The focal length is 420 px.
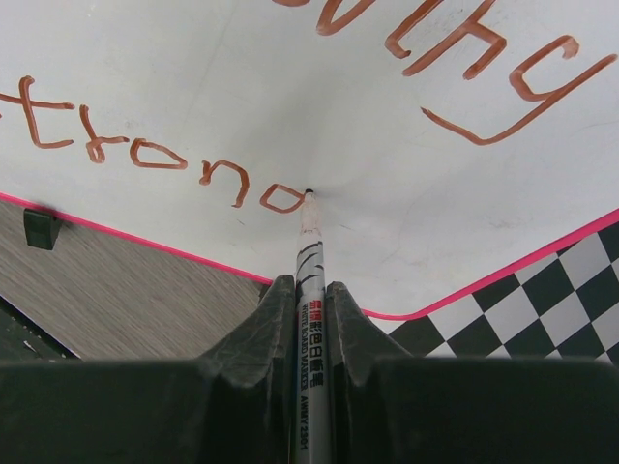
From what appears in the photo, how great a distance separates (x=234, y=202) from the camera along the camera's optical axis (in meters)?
0.200

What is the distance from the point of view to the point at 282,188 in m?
0.186

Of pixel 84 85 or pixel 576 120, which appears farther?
pixel 84 85

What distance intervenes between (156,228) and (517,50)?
19.3 cm

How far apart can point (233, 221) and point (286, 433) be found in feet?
0.447

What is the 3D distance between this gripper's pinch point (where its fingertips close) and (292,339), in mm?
39

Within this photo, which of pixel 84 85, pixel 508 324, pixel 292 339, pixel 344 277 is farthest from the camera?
pixel 508 324

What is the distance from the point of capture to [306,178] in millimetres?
177

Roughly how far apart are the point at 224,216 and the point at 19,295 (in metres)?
0.166

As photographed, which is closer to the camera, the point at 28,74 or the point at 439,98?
the point at 439,98

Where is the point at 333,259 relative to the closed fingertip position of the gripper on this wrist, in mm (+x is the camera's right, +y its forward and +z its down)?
(12, 80, -5)

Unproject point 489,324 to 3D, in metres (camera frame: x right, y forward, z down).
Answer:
(0.139, 0.317, 0.071)

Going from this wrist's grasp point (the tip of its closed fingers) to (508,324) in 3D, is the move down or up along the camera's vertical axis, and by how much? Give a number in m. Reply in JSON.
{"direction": "down", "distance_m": 0.052}

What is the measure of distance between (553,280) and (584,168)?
20.1 cm

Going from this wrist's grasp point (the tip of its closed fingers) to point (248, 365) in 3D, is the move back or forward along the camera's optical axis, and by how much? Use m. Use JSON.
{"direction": "back", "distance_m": 0.075}

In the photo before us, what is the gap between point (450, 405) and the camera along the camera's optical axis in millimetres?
31

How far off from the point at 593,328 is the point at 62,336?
40.5 centimetres

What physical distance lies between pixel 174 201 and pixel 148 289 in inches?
4.13

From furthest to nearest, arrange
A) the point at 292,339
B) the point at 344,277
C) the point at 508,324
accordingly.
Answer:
the point at 508,324
the point at 344,277
the point at 292,339

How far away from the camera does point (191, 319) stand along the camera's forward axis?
0.299 m

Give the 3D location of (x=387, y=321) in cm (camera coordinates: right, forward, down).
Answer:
(5.6, 30.0, 6.5)

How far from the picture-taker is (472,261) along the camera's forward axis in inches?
8.22

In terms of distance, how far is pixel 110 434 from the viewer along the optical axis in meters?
0.031

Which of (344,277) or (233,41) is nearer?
(233,41)

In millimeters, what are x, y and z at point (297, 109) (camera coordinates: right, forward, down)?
(-4, 147, -43)

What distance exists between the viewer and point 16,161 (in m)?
0.203

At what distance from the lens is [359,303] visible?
27.1 cm
